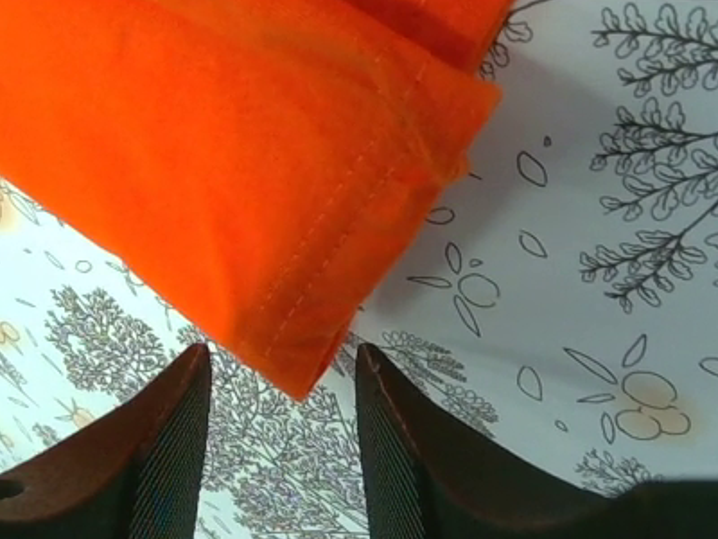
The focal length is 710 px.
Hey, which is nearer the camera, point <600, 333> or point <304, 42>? Point <304, 42>.
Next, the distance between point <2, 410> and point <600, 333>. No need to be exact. 0.24 metres.
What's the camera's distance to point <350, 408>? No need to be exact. 0.18 metres.
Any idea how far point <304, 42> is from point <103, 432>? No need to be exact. 0.07 metres.
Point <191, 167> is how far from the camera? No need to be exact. 0.15 metres.
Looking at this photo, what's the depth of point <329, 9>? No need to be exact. 0.11 metres.
